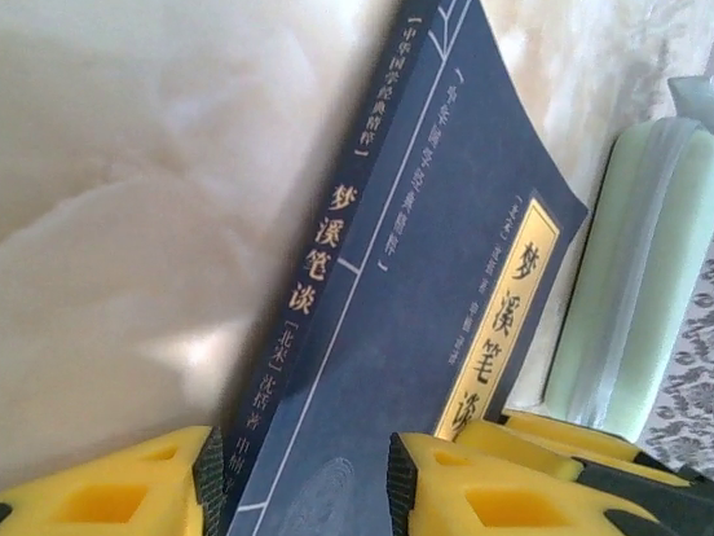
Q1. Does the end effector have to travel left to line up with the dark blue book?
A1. Nope.

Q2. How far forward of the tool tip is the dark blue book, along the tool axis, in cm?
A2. 5.6

